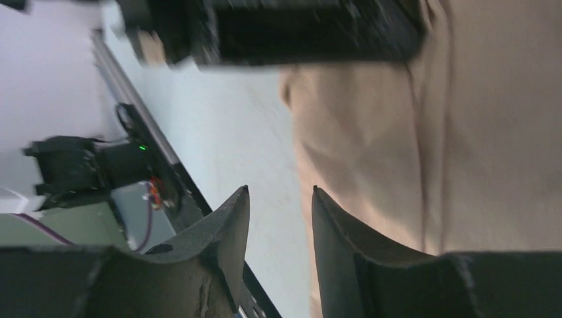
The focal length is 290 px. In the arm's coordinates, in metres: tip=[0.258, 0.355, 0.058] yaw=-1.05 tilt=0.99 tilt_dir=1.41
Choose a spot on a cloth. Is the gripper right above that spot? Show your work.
Cloth: at (428, 136)
Spot straight below the gripper: (335, 171)
Offset right in the image ~ 0.051 m
Offset up in the image ~ 0.033 m
Image right, in the arm's axes = (cos(yaw), sin(yaw)) = (cos(-1.05), sin(-1.05)) = (0.498, -0.867)
Image up, in the arm's axes = (-sin(yaw), cos(yaw)) = (0.867, 0.498)
Move = offset right * image right + offset up * image up = 0.051 * (0.498, -0.867) + 0.033 * (0.867, 0.498) = (0.054, -0.028) m
Goal = tip + move = (0.258, 0.355) + (0.054, -0.028) = (0.312, 0.327) m
Length of the move = sqrt(0.054**2 + (-0.028)**2) = 0.061 m
Lined up (within 0.02 m)? 0.061 >= 0.02, so no
